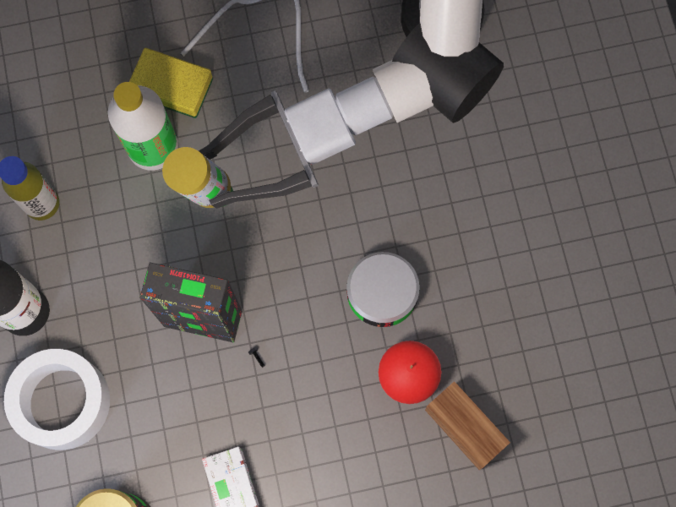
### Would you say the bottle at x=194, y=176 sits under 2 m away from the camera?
Yes

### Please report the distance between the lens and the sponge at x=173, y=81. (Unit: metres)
About 1.43 m

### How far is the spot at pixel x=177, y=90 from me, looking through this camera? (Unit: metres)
About 1.42 m

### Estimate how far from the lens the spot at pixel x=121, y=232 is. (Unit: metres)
About 1.41 m

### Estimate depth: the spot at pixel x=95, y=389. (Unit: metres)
About 1.31 m

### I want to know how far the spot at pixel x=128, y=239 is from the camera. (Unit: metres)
About 1.41 m

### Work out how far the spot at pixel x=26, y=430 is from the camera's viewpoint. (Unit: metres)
About 1.30 m

